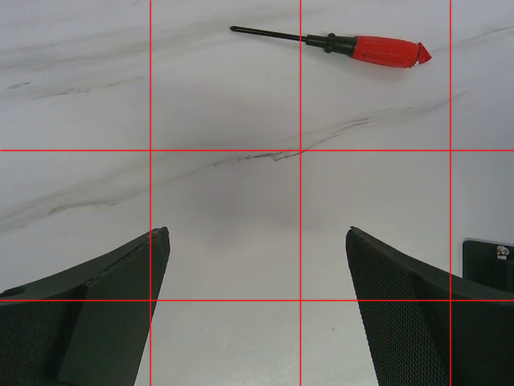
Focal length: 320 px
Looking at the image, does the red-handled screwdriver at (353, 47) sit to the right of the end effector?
Yes
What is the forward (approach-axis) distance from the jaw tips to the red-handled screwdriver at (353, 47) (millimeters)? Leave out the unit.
190
